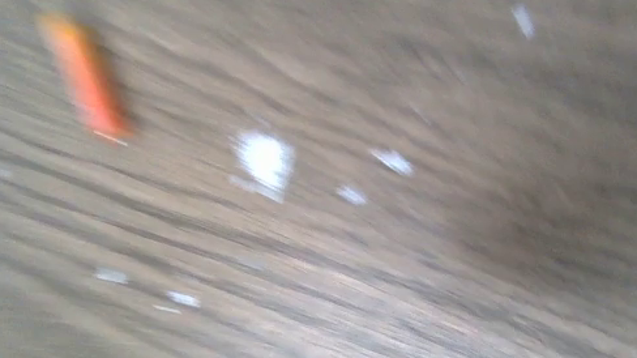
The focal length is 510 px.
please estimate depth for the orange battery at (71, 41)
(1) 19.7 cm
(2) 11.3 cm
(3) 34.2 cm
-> 1
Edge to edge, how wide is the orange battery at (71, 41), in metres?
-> 0.016 m
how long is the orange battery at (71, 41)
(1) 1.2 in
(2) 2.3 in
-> 2
